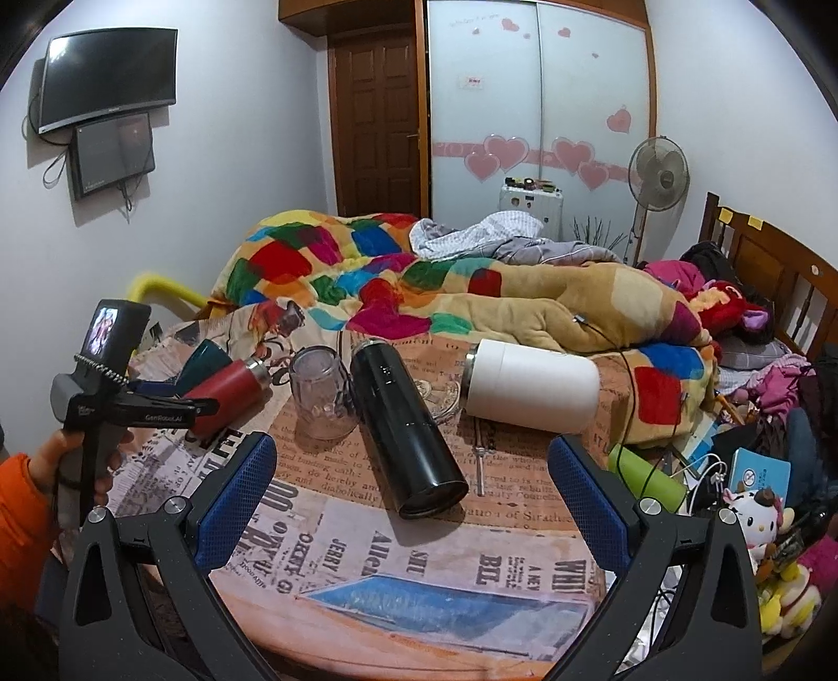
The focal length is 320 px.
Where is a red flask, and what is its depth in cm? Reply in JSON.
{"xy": [225, 391], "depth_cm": 34.4}
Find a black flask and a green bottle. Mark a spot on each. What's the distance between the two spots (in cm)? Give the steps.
Black flask: at (406, 425), depth ~ 27.7 cm
Green bottle: at (644, 474), depth ~ 37.2 cm
Offset in the image plane ~ 38.7 cm
Depth offset = 37.2 - 27.7 = 9.5 cm
Distance = sqrt(offset in the image plane**2 + depth offset**2) = sqrt(38.7**2 + 9.5**2) = 39.8 cm
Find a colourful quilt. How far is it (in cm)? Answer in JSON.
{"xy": [419, 283], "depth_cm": 80.6}
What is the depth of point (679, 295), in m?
0.537
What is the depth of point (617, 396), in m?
0.400
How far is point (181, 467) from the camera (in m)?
0.301
